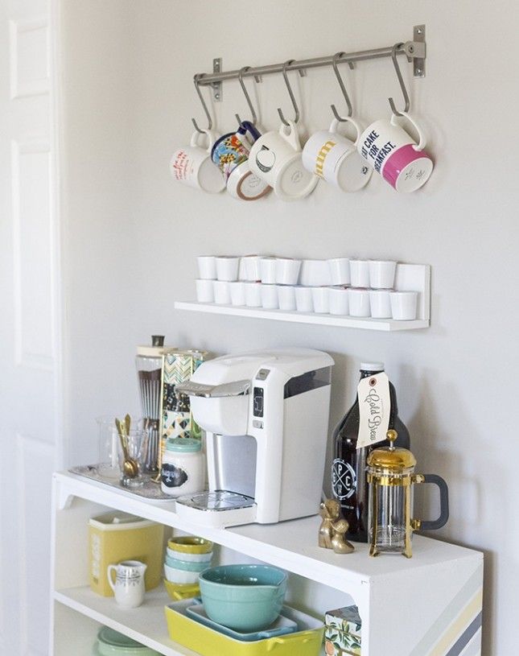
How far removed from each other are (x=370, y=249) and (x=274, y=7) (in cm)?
59

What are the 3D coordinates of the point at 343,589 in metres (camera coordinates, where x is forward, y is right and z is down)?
(1.61, 0.14, 0.43)

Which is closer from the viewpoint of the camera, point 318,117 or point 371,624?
point 371,624

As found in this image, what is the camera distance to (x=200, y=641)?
201cm

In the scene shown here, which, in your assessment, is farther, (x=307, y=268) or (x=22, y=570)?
(x=22, y=570)

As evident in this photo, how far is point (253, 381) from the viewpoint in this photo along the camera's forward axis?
74.1 inches

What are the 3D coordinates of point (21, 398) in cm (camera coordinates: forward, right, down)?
(300, -73, 21)

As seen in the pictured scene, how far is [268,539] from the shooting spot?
179 centimetres

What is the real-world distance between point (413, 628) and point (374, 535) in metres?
0.16

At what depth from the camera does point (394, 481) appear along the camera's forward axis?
167 cm

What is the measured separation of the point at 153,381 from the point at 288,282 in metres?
0.48

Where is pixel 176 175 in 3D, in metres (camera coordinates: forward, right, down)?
(2.28, -0.19, -0.36)

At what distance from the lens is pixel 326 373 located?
195 centimetres

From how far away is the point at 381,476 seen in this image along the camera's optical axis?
1676mm

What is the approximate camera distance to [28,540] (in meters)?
3.02

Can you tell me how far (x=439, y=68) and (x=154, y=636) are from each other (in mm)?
1321

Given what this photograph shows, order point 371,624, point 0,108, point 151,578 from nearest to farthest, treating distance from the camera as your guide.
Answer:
point 371,624 → point 151,578 → point 0,108

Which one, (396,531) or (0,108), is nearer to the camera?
(396,531)

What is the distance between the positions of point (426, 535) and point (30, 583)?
62.4 inches

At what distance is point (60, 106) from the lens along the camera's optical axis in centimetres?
273

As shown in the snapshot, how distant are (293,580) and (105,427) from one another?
573mm

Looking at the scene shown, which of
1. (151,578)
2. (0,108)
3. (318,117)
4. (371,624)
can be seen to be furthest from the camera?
(0,108)

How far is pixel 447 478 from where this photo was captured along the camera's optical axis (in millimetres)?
1822
